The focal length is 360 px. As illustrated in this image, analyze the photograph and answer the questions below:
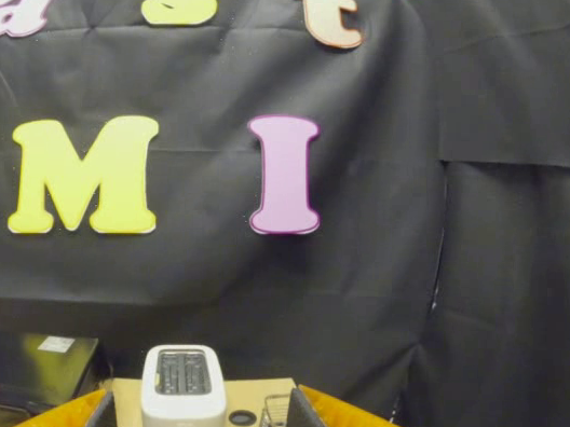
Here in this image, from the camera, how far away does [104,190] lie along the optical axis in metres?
0.68

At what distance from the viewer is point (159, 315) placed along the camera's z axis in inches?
28.21

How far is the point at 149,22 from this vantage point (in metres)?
0.70

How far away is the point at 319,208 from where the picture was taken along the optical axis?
32.10 inches

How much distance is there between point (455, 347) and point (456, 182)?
0.47 metres

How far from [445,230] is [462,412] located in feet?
1.74

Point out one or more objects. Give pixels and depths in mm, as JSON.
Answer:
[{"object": "white toaster", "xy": [182, 408], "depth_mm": 369}]

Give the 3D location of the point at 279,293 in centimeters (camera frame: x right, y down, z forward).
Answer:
(-1.0, 21.1, 79.7)

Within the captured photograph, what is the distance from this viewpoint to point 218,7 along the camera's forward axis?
0.75m

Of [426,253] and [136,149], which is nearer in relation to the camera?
[136,149]

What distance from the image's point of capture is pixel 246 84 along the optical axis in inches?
30.08

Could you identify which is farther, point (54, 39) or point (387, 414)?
point (387, 414)

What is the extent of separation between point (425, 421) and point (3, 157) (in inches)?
53.03

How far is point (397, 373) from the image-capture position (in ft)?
2.96

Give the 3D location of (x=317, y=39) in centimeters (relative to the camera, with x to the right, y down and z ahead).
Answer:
(12.0, -51.4, 80.5)

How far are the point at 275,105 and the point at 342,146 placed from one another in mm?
188

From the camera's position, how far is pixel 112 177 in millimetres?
690
